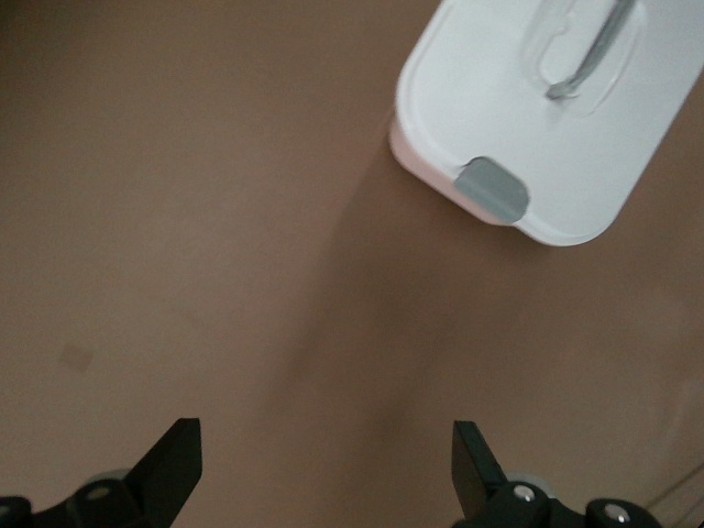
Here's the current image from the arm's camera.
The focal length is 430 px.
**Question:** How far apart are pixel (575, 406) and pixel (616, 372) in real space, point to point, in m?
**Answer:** approx. 0.075 m

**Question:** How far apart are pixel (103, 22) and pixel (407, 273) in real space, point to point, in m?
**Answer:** approx. 0.417 m

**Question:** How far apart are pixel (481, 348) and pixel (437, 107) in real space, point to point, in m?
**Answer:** approx. 0.302 m

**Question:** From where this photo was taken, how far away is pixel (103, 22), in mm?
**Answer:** approx. 434 mm

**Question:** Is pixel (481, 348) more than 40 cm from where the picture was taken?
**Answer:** yep

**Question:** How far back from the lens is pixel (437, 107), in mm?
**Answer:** approx. 355 mm

